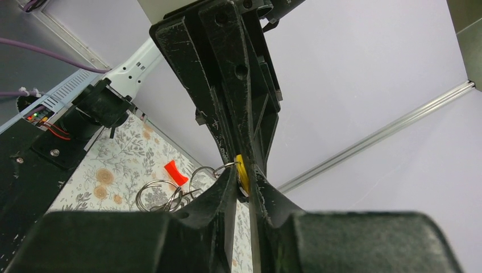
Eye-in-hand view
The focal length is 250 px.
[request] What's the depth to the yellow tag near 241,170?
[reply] about 5.9 inches
